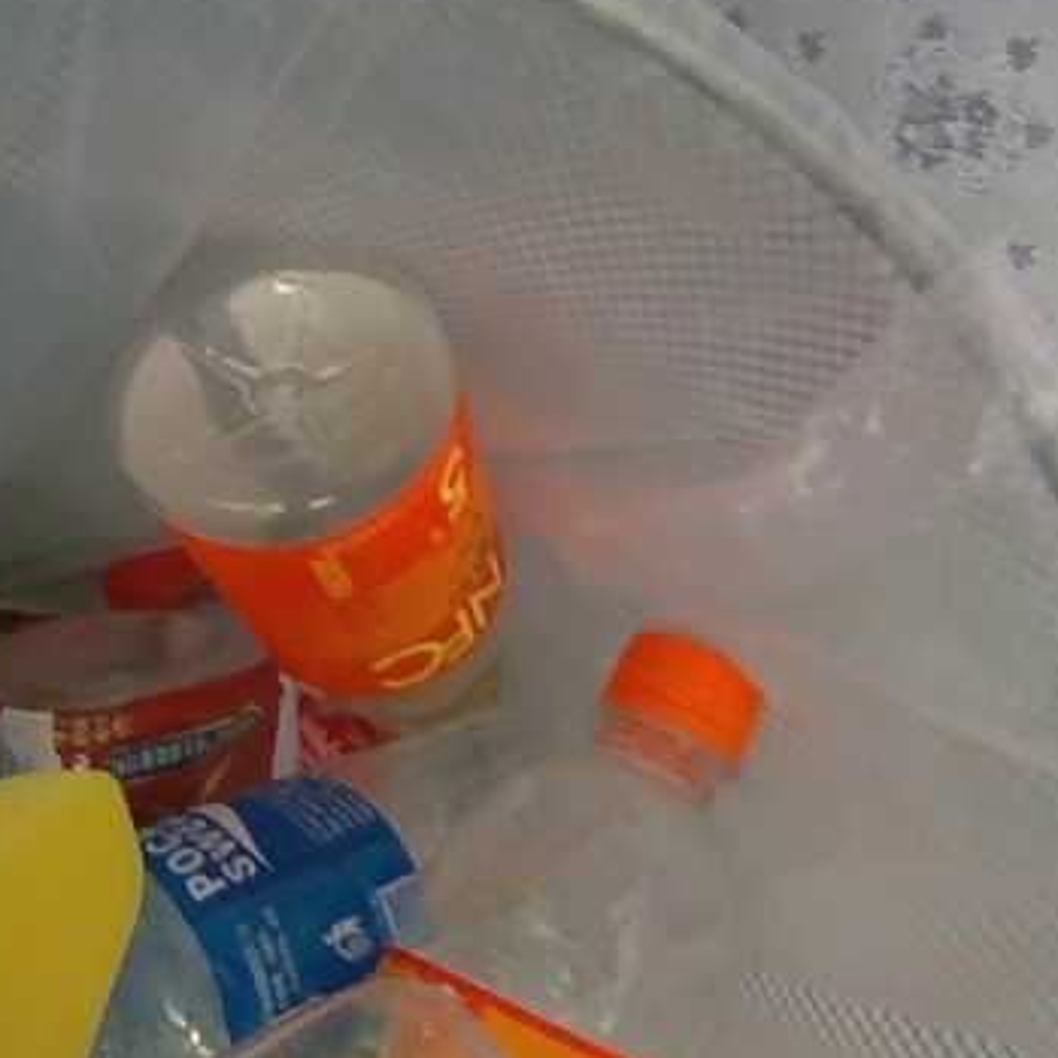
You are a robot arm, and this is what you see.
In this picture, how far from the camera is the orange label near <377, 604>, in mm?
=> about 223 millimetres
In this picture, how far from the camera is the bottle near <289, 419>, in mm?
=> about 210 millimetres
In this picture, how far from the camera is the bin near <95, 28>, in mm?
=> about 165 millimetres
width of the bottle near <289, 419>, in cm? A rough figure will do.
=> about 5 centimetres
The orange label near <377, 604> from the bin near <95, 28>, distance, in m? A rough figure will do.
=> about 0.11 metres
